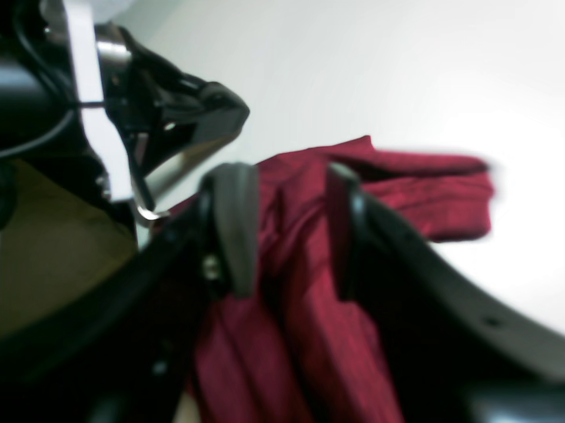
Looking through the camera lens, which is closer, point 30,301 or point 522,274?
point 522,274

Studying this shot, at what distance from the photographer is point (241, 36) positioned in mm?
289

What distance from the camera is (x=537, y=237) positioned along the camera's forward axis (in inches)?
7.48

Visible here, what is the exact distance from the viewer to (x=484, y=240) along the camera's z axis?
197 mm

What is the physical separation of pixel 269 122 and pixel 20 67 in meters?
0.154

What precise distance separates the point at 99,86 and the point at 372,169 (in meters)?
0.167

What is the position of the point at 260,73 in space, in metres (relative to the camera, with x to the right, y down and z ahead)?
(-0.018, -0.117, 0.273)

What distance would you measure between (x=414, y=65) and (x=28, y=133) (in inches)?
9.91

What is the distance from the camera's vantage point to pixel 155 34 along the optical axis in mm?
315

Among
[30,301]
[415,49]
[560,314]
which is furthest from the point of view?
[30,301]

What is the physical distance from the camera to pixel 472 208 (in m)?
0.200

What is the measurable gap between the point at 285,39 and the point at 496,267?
0.780 feet

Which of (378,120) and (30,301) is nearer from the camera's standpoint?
(378,120)

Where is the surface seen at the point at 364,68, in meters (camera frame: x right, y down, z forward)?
(0.065, -0.112, 0.251)

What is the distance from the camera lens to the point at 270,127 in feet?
0.840

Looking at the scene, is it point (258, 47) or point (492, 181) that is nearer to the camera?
point (492, 181)

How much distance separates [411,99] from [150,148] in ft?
0.600

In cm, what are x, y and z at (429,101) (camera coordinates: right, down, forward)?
(10.7, -8.0, 23.1)

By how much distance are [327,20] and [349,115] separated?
0.096 metres

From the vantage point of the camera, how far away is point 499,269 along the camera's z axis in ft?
0.622

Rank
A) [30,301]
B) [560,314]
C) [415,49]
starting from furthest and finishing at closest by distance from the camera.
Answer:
1. [30,301]
2. [415,49]
3. [560,314]

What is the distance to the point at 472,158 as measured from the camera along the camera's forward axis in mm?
211

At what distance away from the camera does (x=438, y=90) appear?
232mm
